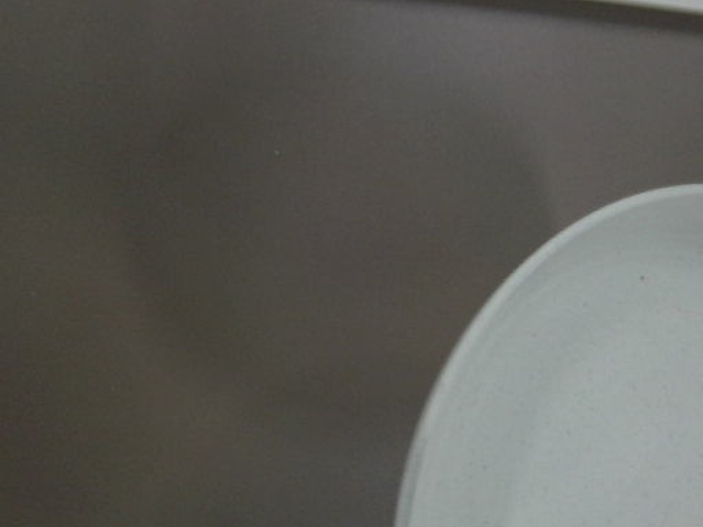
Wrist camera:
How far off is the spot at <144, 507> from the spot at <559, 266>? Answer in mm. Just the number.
246
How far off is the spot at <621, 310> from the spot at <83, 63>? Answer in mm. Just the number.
272
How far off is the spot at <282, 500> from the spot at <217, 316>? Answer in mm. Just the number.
102
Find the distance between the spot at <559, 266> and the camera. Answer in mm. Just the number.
193
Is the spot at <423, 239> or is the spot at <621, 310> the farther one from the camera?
spot at <423, 239>
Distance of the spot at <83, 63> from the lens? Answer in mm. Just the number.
316
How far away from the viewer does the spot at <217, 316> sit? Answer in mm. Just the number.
329
